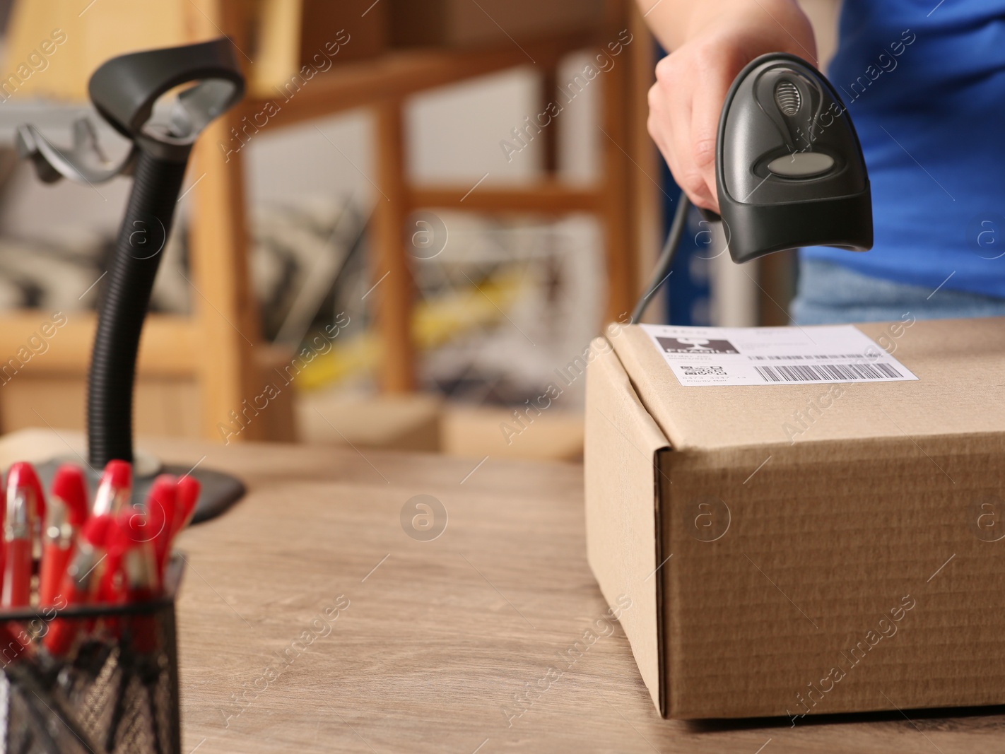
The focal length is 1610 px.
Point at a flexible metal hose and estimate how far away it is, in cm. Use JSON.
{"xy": [127, 307], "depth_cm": 86.9}
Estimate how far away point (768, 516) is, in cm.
62.1
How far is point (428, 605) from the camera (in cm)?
74.7
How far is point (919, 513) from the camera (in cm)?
62.5
